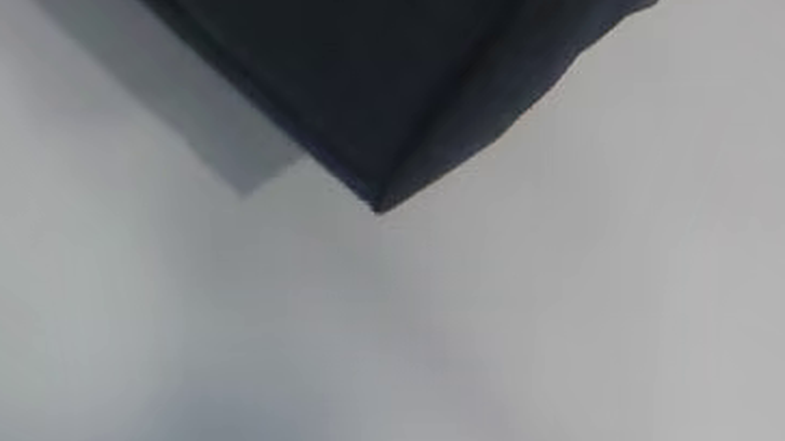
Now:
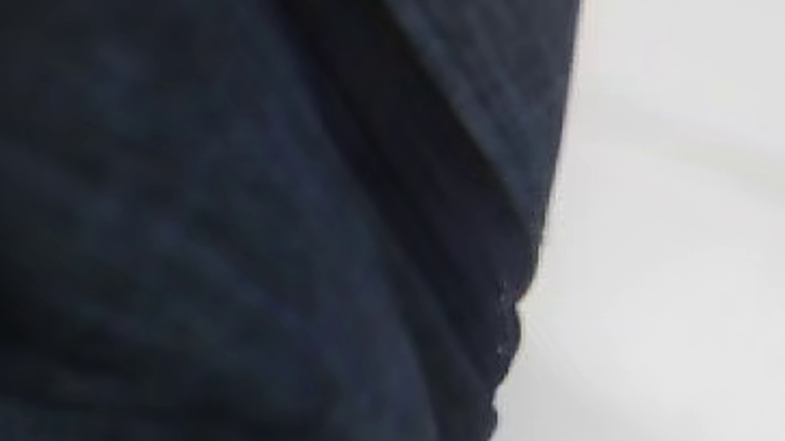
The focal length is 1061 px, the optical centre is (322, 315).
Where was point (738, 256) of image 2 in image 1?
out of view
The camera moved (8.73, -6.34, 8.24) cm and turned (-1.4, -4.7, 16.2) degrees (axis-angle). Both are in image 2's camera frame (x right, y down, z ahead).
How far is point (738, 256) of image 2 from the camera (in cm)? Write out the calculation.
Same point in image 1: out of view, so can't triangulate
Depth ≈ 23.7 cm
